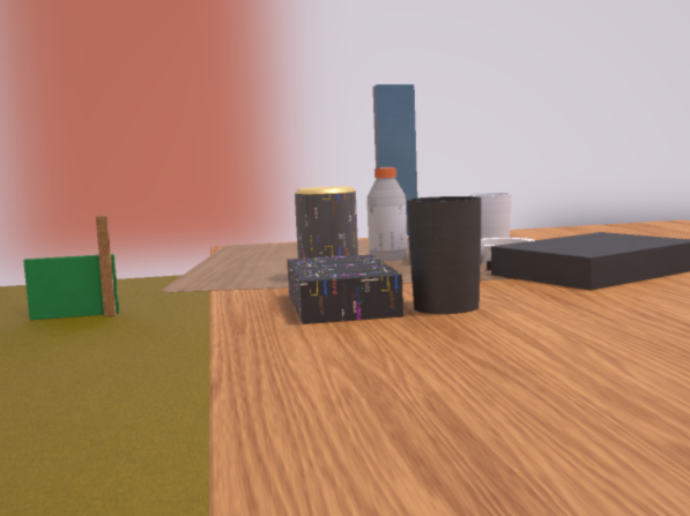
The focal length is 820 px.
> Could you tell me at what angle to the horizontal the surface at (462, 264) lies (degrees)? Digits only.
88
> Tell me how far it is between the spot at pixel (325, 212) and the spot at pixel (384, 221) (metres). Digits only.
0.185
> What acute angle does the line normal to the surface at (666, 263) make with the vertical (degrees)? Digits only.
90
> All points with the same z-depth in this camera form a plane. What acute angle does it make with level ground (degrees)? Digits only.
82
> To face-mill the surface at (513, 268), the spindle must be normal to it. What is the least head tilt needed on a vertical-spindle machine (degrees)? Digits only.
90
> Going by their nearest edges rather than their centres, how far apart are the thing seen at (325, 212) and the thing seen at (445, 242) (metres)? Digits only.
0.174
